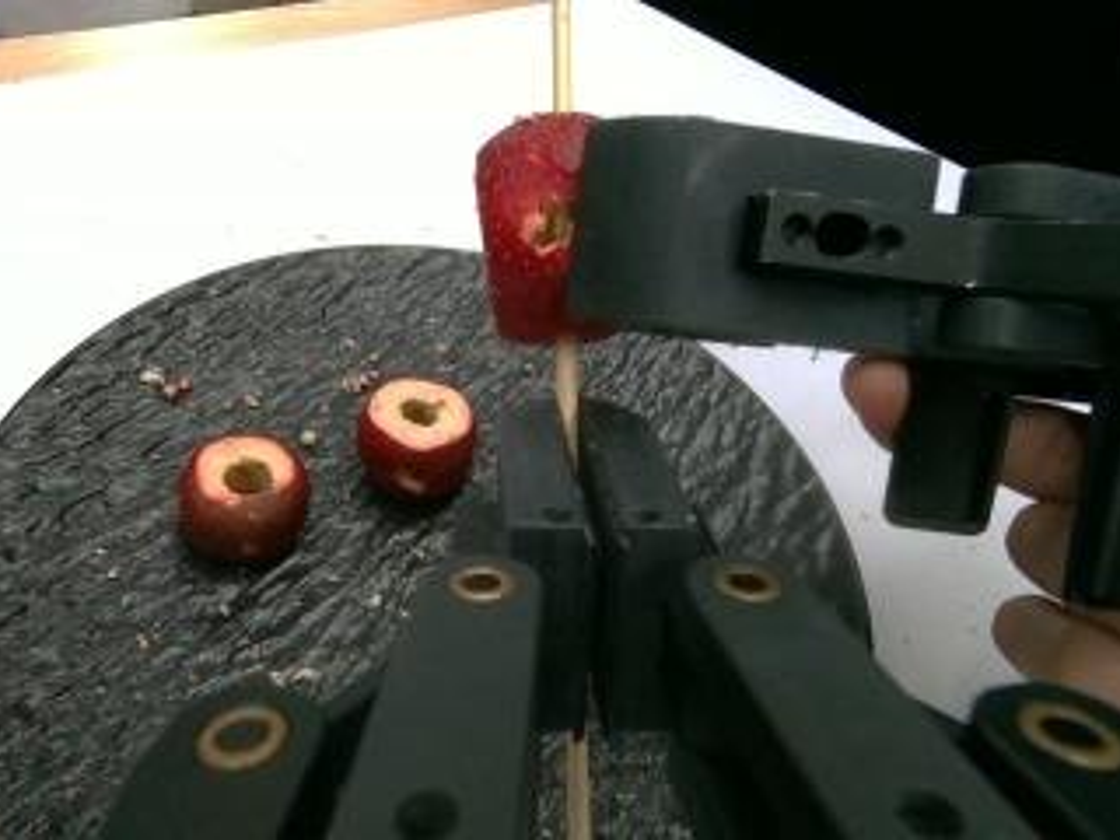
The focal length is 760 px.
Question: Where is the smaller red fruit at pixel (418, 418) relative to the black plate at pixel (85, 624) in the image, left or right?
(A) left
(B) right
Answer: B

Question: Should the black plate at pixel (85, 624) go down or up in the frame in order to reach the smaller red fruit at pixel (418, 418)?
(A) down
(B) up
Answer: B

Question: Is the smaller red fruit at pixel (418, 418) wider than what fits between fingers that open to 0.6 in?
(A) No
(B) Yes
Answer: B

